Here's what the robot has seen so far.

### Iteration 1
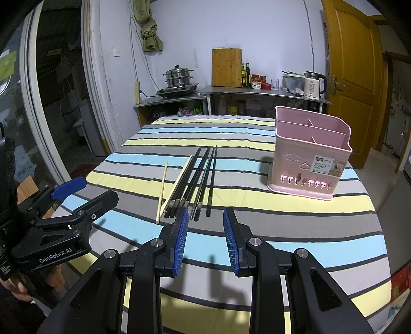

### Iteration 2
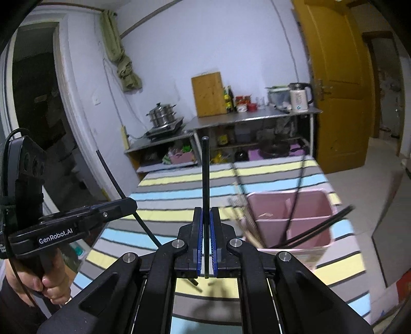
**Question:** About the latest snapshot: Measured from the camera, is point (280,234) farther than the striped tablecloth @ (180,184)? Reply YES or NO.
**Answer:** NO

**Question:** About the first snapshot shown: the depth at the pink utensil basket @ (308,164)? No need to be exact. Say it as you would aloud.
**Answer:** two hundred twenty-five millimetres

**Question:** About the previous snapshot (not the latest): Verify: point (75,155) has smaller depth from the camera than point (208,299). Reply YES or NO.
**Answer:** NO

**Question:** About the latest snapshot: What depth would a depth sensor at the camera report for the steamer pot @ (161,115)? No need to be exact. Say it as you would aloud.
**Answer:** one thousand three hundred eighty-two millimetres

